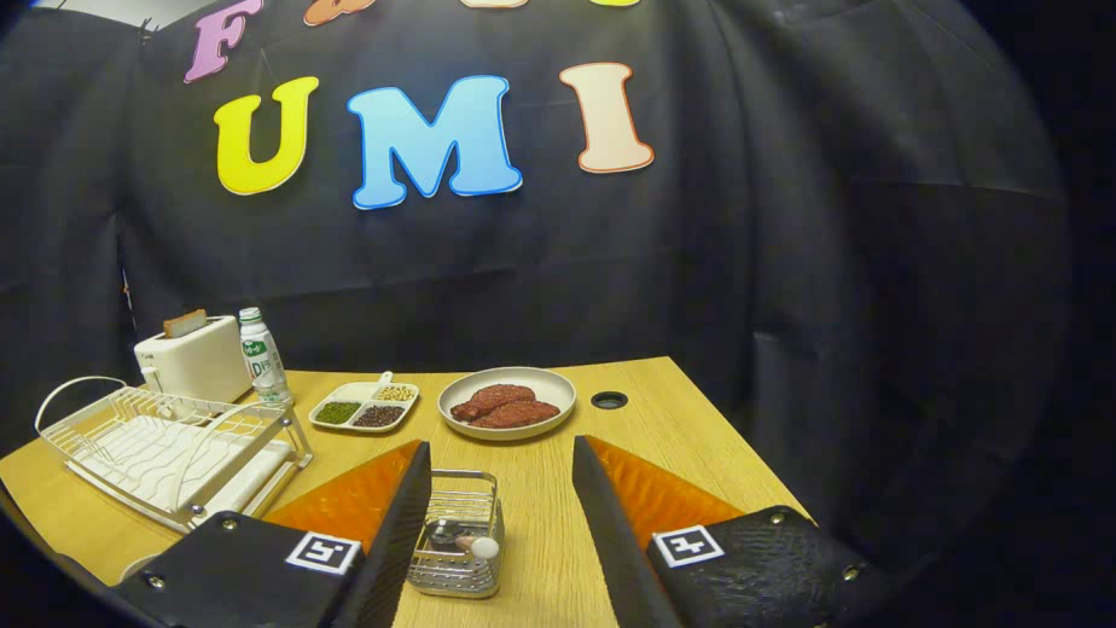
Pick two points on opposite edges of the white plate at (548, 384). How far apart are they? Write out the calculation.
True span: about 19.7 cm
Opposite edges: (439, 403), (574, 403)
Span in pixels = 574 - 439 = 135 px
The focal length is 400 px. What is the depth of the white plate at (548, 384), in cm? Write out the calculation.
Distance from the camera = focal length * true span / span in pixels = 400 * 19.7 / 135 = 58.4 cm
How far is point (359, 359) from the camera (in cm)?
82.2
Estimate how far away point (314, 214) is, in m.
0.770
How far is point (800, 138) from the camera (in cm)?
56.2
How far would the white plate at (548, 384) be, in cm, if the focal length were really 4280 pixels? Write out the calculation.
Distance from the camera = focal length * true span / span in pixels = 4280 * 19.7 / 135 = 624.6 cm
